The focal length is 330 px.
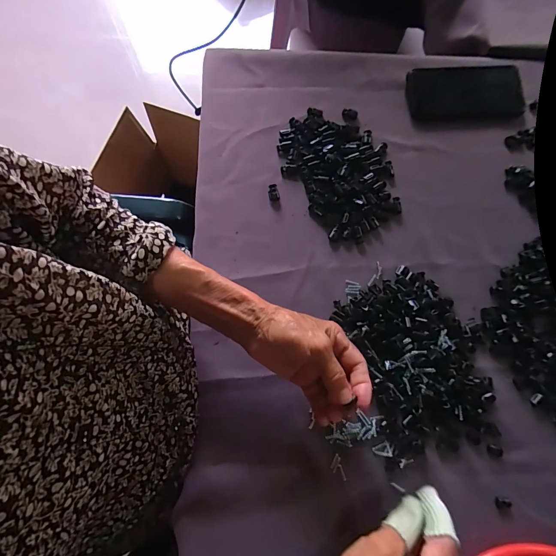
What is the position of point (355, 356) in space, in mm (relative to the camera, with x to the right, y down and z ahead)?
(73, 73, 311)

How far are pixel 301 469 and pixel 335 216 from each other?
11.16 inches

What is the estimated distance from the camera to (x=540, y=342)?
0.380m

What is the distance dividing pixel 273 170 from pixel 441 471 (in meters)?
0.393

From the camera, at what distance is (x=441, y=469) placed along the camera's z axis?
0.348m

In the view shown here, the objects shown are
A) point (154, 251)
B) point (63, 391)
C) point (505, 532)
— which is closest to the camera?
point (63, 391)

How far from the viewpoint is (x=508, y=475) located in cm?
35.1

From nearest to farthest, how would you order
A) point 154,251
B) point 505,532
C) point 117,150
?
point 154,251, point 505,532, point 117,150

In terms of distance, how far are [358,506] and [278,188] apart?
365mm

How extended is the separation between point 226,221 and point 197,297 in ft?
0.458

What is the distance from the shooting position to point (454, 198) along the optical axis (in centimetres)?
43.2

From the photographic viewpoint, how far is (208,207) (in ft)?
1.361

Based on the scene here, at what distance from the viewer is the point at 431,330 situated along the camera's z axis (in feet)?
1.196

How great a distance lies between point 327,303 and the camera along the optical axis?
0.386 meters

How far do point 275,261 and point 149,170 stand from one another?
60.7 centimetres

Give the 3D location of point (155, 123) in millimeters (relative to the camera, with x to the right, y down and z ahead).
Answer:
(-269, -341, 730)

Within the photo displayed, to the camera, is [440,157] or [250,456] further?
[440,157]

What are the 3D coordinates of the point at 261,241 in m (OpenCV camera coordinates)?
(-0.021, -0.045, 0.406)

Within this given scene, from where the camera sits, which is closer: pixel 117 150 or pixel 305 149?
pixel 305 149

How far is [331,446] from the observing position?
0.348 metres

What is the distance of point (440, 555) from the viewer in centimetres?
24.0

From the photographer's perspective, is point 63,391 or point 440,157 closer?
point 63,391

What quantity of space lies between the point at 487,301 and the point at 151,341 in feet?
1.232
